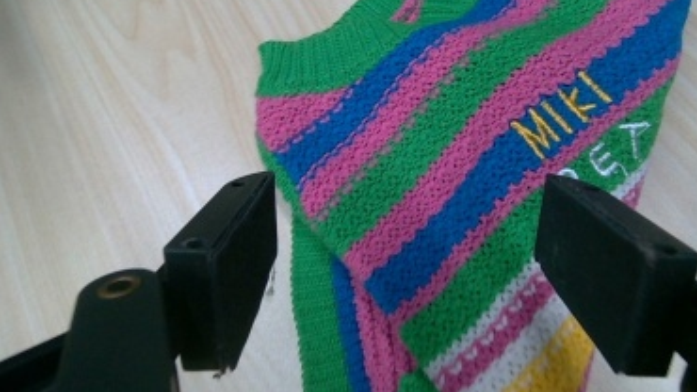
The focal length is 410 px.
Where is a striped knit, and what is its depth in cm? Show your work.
Location: (485, 78)
Edges: (270, 166), (645, 166)
Apparent span = 645 − 270 = 375 px
Physical span ≈ 12.4 cm
Depth = focal length × physical span ÷ apparent span = 410 × 12.4 ÷ 375 = 13.6 cm
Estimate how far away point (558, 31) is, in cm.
14.4
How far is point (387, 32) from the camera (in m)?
0.161
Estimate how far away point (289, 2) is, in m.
0.197
